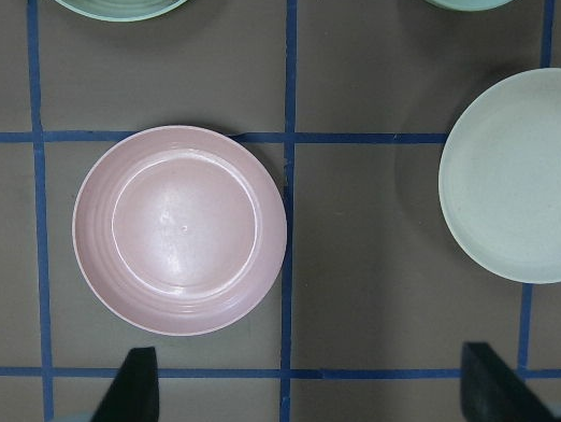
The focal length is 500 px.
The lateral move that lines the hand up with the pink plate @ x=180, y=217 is 0.10 metres to the left.
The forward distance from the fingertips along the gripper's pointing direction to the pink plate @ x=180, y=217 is 0.33 metres.
